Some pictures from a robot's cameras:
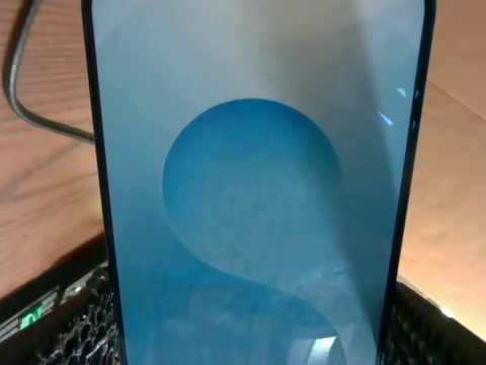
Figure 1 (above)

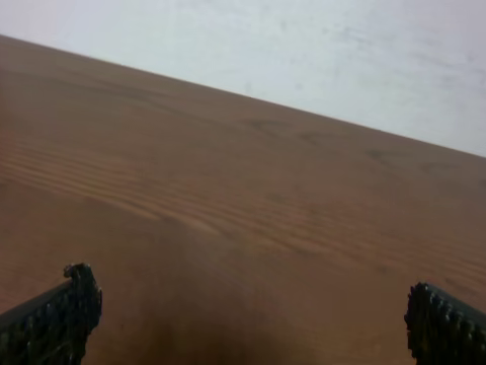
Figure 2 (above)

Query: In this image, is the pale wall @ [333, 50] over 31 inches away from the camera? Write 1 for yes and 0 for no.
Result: 0
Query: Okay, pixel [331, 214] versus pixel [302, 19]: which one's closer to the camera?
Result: pixel [331, 214]
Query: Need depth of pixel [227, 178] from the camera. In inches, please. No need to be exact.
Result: ~16 inches
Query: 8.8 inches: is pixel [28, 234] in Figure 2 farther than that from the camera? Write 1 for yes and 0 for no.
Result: 1
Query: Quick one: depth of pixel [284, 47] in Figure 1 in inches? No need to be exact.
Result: ~3 inches
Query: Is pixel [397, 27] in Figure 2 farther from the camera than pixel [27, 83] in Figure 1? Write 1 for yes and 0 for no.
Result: 1
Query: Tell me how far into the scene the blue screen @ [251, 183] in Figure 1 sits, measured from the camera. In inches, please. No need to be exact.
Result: ~3 inches
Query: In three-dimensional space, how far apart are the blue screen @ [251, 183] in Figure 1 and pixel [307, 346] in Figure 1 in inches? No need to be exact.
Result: ~2 inches
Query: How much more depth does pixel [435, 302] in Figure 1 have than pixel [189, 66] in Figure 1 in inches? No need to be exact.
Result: ~30 inches
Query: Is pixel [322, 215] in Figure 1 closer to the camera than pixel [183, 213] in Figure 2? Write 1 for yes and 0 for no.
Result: 1
